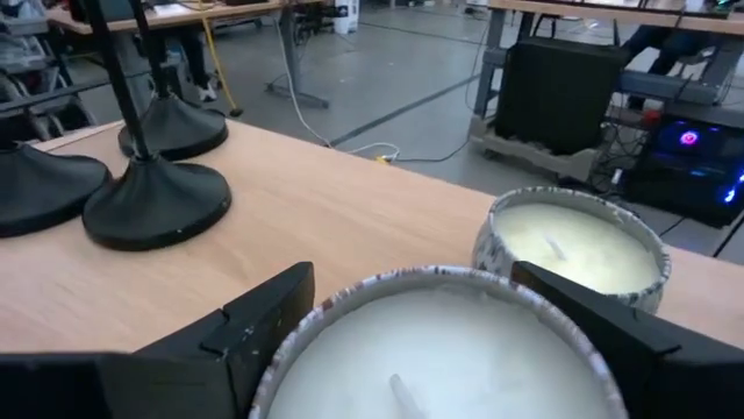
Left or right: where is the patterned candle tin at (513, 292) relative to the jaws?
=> Right
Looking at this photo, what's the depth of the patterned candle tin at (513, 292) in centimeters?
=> 7.9cm
